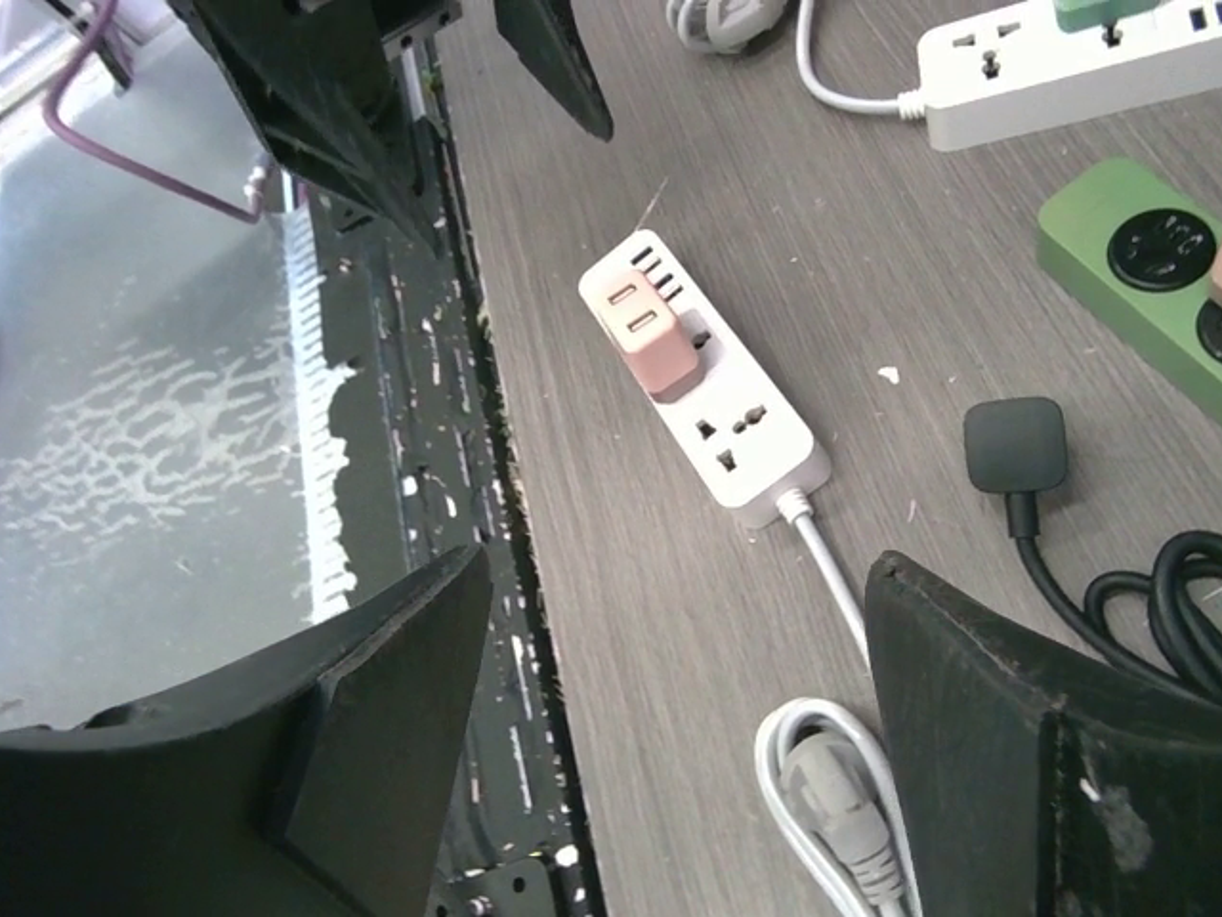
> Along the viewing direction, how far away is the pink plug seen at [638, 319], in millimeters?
337 millimeters
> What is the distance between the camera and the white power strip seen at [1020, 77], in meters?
0.360 meters
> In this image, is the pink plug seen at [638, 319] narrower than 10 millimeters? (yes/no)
no
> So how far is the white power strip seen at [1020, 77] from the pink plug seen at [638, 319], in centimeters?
20.2 centimeters
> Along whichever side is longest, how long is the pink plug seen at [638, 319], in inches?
2.2 inches
